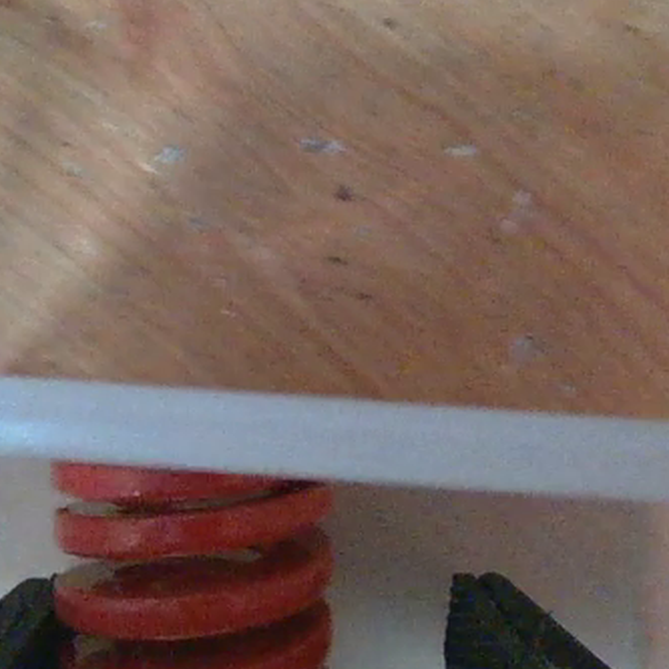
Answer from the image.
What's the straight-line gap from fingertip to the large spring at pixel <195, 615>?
The gap is 2.3 cm.
